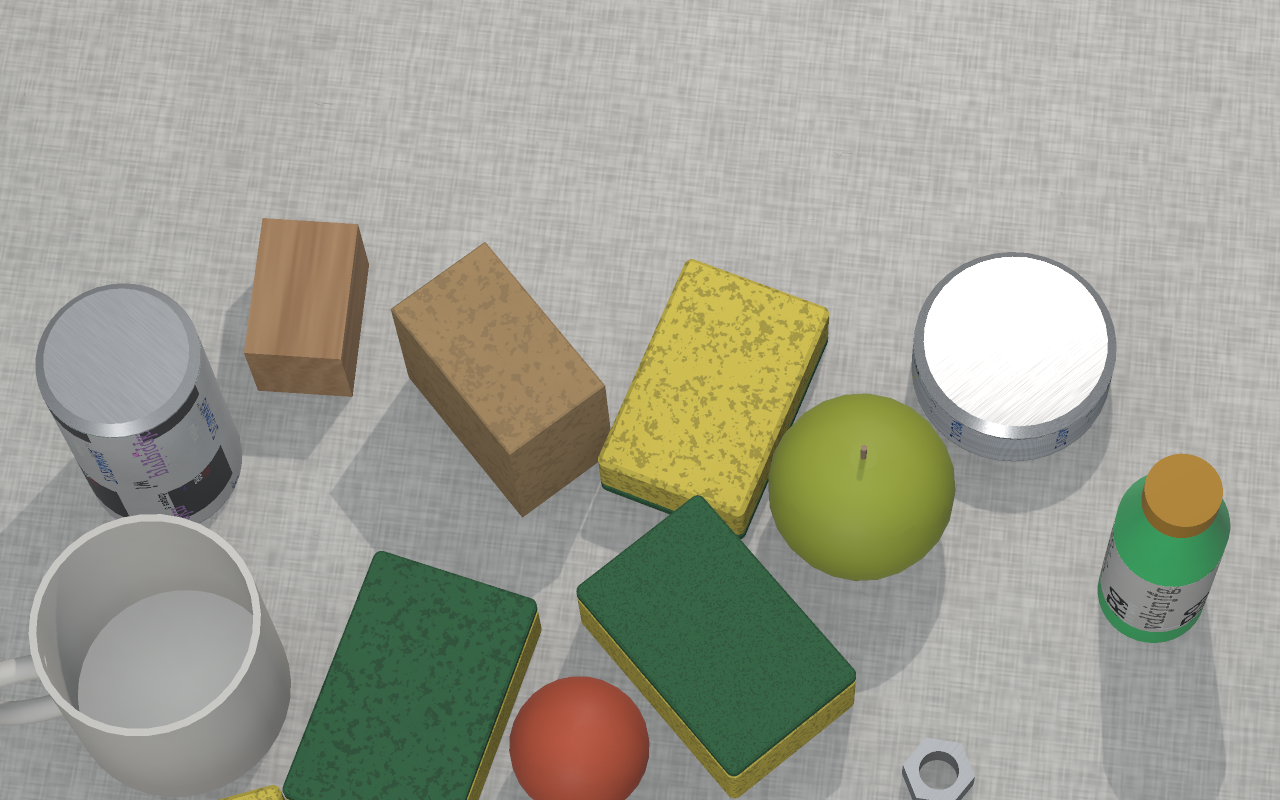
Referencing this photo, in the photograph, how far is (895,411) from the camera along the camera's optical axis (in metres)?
1.407

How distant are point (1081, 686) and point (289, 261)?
0.377 m

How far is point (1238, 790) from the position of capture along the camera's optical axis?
1408 mm

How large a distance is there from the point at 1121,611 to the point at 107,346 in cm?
42.5

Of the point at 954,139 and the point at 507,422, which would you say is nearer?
the point at 507,422

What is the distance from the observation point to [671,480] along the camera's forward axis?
143.2 cm

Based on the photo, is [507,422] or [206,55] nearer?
[507,422]

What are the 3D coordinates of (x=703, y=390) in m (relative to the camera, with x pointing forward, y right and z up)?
(1.446, 0.027, 0.004)

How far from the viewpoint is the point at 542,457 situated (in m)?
1.419

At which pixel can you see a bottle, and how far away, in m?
(1164, 550), 1.342 m

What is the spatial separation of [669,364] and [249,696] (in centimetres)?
22.9

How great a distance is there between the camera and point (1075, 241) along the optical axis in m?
1.500

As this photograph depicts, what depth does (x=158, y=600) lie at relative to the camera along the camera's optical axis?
145.1 cm

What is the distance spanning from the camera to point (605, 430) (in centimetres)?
144.4

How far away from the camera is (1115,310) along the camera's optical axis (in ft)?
4.880

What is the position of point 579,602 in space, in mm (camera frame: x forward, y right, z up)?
(1414, -25, -83)

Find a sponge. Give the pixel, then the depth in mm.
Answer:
(716, 646), 1396 mm

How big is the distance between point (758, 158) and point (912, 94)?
7.5cm

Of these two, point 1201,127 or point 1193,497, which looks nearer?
point 1193,497
